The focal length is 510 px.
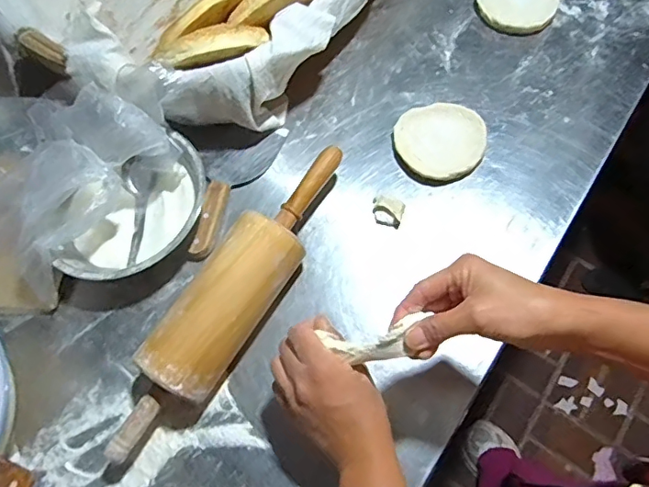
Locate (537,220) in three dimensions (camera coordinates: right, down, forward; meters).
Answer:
(0.242, -0.027, 0.561)

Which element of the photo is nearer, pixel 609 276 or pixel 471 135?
pixel 471 135

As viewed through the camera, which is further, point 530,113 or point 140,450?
point 530,113

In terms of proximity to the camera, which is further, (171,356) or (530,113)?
(530,113)

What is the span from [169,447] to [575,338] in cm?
40.4

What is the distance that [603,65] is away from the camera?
0.619 metres

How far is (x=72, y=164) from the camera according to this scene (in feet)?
1.786

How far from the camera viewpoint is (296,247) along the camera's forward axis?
1.739 feet

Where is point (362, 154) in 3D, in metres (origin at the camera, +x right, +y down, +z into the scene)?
(0.048, -0.111, 0.623)

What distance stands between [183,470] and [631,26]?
0.755m

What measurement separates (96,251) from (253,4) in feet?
1.090

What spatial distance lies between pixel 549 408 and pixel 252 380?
0.948 meters

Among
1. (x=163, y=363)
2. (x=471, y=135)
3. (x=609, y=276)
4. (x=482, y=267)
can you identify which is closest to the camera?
(x=482, y=267)

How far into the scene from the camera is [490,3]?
2.132ft

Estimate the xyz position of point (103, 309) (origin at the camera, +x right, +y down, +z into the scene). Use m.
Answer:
(-0.247, 0.072, 0.600)

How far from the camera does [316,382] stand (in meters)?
0.422

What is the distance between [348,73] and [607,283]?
890 mm

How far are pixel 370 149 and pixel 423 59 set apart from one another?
154 millimetres

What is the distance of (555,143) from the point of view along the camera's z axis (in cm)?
59.4

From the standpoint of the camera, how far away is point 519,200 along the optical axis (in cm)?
57.4

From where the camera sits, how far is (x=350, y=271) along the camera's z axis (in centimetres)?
57.8

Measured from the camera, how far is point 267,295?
0.525 m

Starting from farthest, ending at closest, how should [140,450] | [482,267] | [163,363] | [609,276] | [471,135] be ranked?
[609,276]
[471,135]
[140,450]
[163,363]
[482,267]
